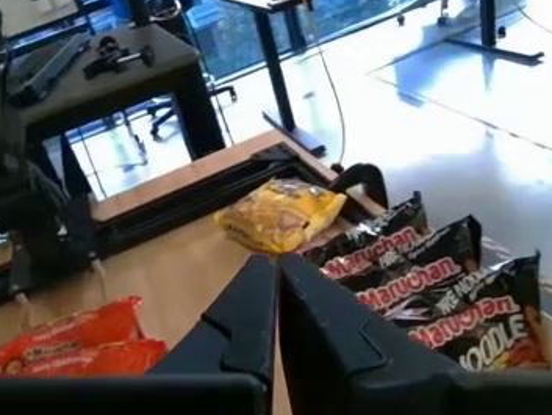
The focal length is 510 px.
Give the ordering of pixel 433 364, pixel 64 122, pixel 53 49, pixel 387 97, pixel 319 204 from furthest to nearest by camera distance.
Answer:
pixel 387 97, pixel 53 49, pixel 64 122, pixel 319 204, pixel 433 364

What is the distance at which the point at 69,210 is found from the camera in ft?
2.476

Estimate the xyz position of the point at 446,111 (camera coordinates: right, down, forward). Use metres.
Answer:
(0.897, -0.509, 2.756)

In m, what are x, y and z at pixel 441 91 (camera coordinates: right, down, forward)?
(0.944, -0.667, 2.973)

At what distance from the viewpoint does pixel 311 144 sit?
2.822 metres

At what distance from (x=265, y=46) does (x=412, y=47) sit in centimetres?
141.8

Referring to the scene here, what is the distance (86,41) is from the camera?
122.7cm

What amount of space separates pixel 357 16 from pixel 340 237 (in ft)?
13.269

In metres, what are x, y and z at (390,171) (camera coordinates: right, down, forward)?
(0.525, -0.170, 2.414)

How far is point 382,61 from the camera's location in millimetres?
3600

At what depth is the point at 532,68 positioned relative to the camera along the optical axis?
295.6cm

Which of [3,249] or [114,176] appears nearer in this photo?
[3,249]

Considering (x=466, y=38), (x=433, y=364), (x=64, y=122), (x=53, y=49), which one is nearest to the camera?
(x=433, y=364)

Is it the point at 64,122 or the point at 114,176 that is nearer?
the point at 64,122

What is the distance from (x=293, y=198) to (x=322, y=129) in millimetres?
2354

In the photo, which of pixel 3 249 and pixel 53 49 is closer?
pixel 3 249

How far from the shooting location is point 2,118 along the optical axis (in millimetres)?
446

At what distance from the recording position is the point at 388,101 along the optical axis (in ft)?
9.997

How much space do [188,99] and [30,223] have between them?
1120 millimetres

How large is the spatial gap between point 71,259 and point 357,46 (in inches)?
145.79

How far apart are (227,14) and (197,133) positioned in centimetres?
219.5

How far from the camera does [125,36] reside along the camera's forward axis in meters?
1.230

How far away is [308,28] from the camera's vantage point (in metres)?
3.875
